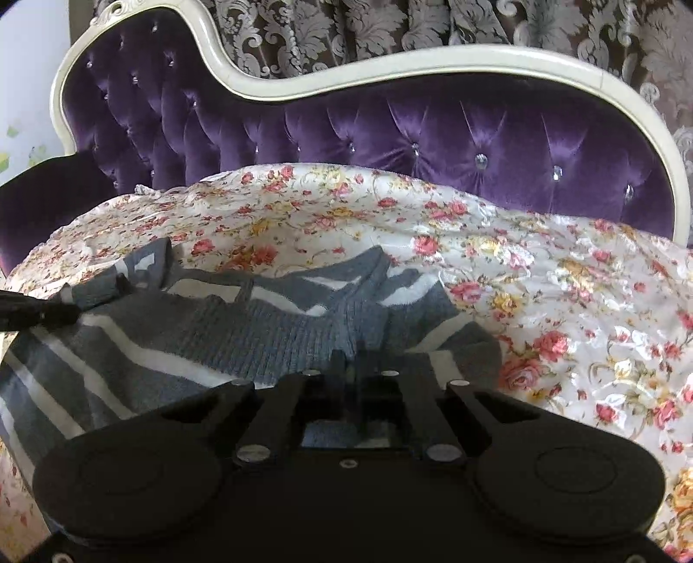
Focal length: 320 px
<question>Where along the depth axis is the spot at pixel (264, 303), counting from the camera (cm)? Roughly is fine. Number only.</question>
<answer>18</answer>
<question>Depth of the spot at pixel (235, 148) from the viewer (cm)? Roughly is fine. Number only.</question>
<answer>53</answer>
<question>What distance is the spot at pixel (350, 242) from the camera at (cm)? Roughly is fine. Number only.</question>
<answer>29</answer>
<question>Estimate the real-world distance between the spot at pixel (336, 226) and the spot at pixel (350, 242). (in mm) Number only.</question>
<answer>27</answer>
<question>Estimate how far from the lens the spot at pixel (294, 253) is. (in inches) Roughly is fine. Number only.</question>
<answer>11</answer>
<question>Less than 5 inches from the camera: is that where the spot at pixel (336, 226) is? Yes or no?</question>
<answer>No</answer>
